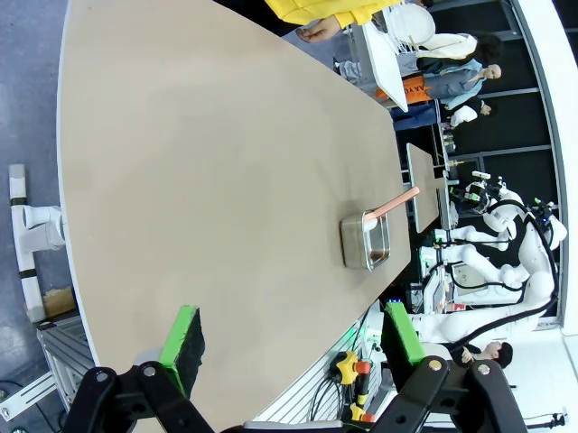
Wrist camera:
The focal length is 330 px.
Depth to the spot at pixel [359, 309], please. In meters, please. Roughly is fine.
0.73 meters.

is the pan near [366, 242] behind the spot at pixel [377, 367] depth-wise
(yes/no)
No.

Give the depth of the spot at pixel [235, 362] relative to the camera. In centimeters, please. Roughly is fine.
38 centimeters.

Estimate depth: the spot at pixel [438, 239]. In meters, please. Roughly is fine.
2.53 meters.

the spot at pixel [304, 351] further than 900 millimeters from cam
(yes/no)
No.

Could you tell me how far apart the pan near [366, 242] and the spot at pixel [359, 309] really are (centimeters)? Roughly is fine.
19 centimeters.

